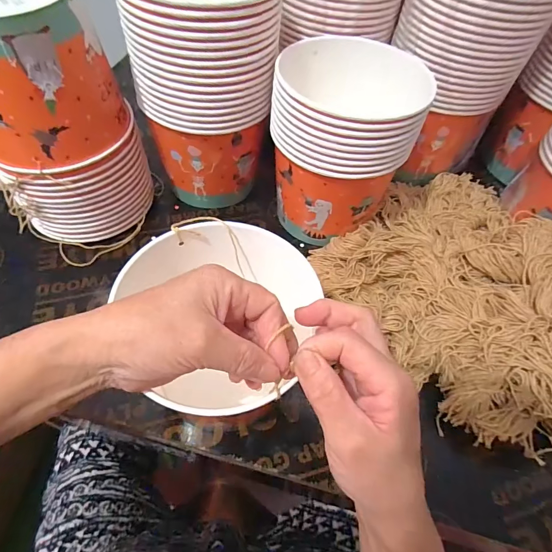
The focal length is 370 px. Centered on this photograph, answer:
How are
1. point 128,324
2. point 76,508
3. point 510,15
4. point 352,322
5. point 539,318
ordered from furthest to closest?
point 76,508
point 510,15
point 539,318
point 352,322
point 128,324

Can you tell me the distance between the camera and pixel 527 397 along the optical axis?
322mm

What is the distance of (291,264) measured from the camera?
319 mm

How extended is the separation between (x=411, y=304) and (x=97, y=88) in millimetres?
399

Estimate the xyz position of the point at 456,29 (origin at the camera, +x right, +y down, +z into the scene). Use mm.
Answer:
(199, -272, 406)

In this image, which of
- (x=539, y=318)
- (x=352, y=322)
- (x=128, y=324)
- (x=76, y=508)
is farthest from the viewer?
(x=76, y=508)

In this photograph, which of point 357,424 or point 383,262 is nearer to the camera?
point 357,424

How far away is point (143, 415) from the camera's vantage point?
0.358 m

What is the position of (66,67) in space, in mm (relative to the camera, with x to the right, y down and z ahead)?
(-192, -191, 333)

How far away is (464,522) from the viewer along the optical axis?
0.361 m

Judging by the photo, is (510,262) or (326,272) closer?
(510,262)

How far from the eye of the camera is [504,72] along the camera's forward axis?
0.448 m

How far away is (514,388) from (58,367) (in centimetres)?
36.0

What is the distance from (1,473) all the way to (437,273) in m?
1.018

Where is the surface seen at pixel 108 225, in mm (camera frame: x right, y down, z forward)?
(-217, -66, 473)

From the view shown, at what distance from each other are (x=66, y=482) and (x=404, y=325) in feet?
1.786

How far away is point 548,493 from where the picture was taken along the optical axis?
1.136 ft

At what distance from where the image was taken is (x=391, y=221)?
0.499 metres

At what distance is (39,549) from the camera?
0.496 metres

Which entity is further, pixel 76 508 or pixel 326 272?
pixel 76 508

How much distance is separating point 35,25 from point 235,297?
0.290 meters

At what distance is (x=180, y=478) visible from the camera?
63.0cm

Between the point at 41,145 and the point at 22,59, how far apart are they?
7.9cm
